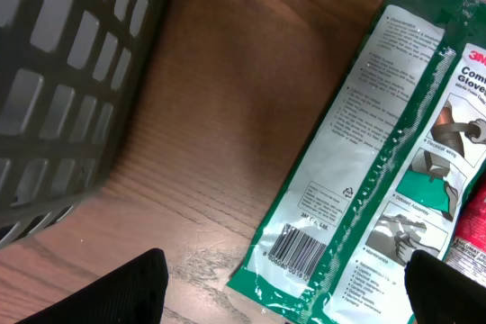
Please find the distance between the green glove package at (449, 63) and the gripper's fingertips. No need to be exact.
8 in
